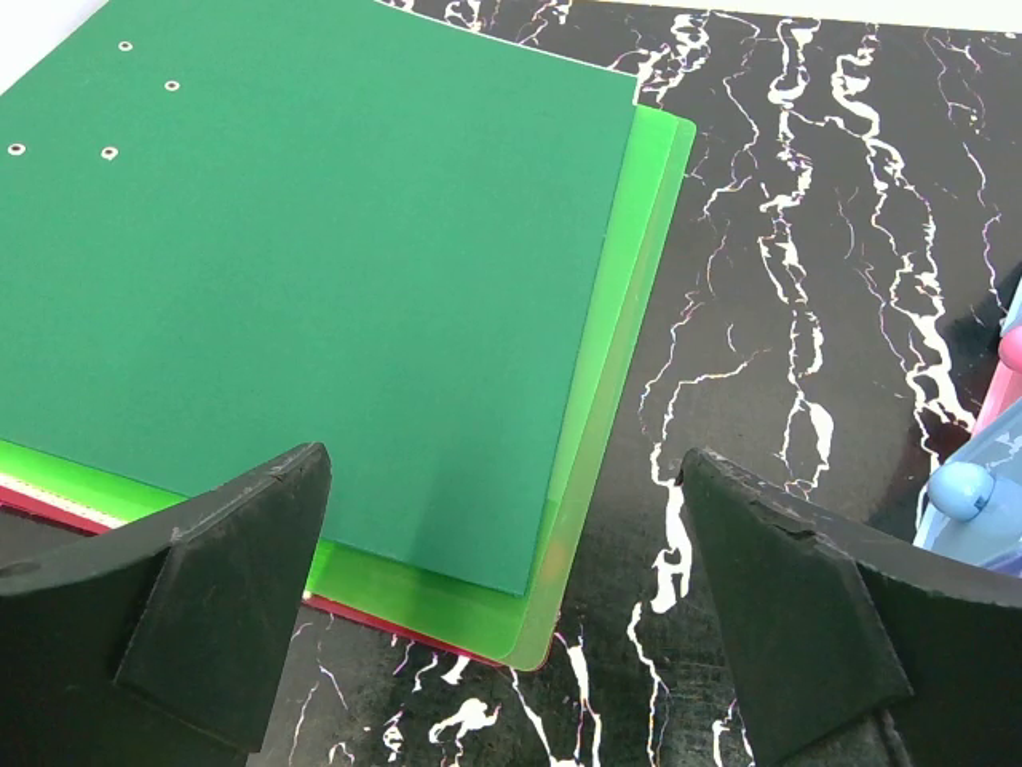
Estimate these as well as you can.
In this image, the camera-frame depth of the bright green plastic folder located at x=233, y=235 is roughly 10 inches.
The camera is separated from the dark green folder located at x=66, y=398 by 9 inches.
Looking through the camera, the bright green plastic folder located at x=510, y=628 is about 8 inches away.
